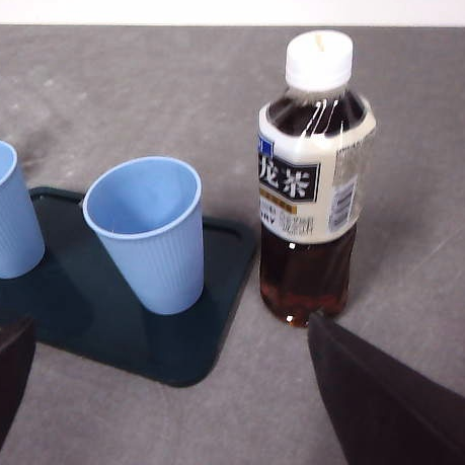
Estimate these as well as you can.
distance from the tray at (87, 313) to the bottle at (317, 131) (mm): 242
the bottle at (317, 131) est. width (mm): 55
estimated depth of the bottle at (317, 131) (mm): 223
